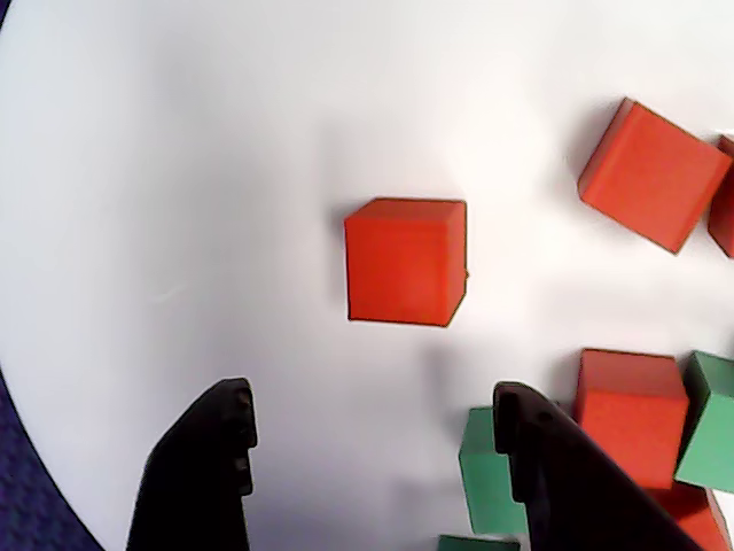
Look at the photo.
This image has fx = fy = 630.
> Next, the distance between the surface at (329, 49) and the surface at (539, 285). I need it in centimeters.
The distance is about 7.5 cm.
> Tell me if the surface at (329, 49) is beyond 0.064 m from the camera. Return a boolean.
True
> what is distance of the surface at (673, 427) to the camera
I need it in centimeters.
The depth is 12.4 cm.
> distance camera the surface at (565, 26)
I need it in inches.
Roughly 5.1 in from the viewpoint.
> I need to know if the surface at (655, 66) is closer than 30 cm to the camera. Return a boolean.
True
